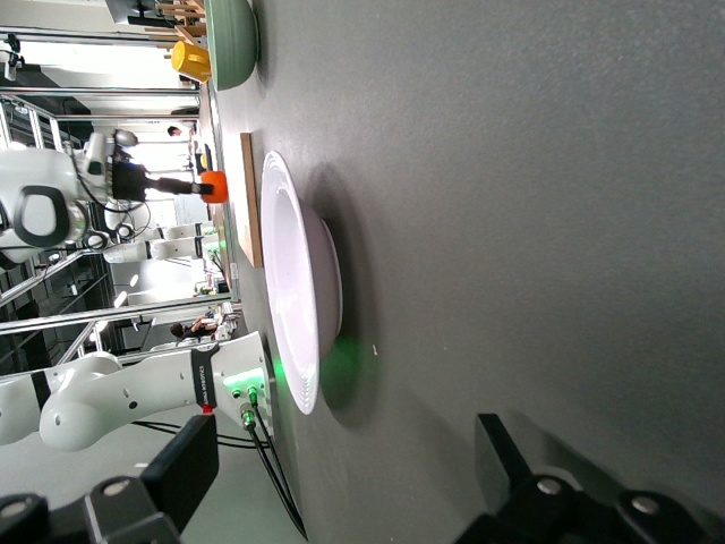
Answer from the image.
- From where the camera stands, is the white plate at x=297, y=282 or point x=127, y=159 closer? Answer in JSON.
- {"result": "white plate at x=297, y=282"}
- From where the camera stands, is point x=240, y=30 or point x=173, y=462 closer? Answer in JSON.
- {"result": "point x=173, y=462"}
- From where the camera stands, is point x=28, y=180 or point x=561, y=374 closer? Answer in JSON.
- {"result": "point x=561, y=374"}
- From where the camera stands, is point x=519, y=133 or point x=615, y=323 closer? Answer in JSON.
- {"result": "point x=615, y=323"}
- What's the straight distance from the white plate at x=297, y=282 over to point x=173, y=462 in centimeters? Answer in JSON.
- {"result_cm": 30.1}
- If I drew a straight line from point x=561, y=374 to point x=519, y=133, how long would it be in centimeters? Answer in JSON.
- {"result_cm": 7.4}
